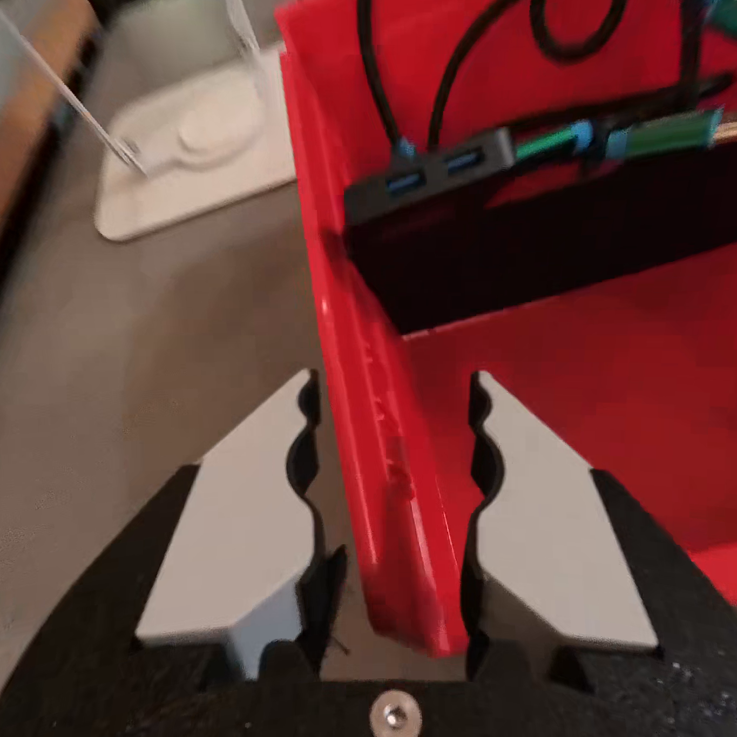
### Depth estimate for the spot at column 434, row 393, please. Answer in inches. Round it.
9 in

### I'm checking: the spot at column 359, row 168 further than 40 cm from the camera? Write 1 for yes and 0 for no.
0

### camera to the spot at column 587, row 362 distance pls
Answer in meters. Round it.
0.21 m

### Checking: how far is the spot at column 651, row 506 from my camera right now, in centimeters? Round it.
18 cm

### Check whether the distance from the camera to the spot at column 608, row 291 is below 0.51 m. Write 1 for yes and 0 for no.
1

